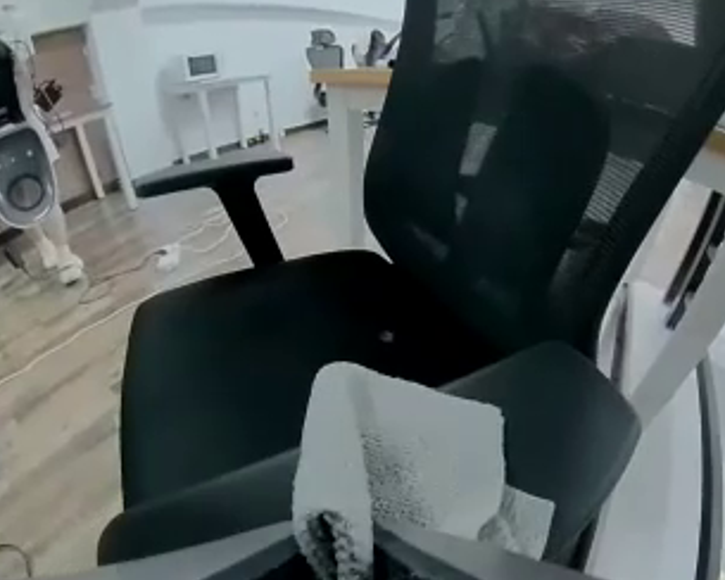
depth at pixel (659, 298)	121.2 cm
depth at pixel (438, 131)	45.2 cm
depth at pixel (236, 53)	325.6 cm
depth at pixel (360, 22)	451.7 cm
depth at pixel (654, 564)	44.4 cm
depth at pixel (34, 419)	83.1 cm
